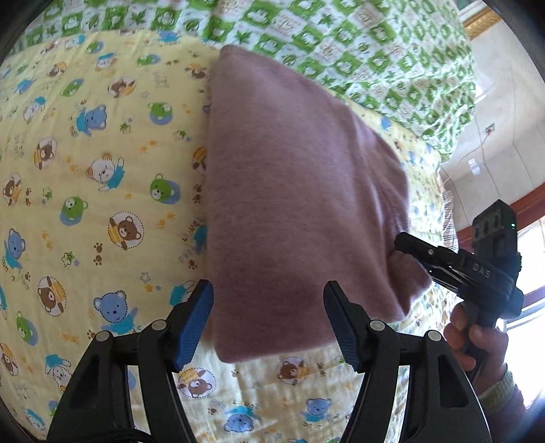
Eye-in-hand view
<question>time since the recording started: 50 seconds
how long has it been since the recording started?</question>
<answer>50 seconds</answer>
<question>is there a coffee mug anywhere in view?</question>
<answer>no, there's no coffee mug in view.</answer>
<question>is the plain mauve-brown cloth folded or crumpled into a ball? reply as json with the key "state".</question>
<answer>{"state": "folded"}</answer>
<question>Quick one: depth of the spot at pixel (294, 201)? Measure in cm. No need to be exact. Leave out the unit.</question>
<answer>14</answer>
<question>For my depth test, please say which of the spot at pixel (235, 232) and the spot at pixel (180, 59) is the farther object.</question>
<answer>spot at pixel (180, 59)</answer>
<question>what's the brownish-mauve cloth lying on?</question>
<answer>yellow fabric with cartoon animals</answer>
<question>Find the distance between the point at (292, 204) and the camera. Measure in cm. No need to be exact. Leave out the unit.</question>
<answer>14</answer>
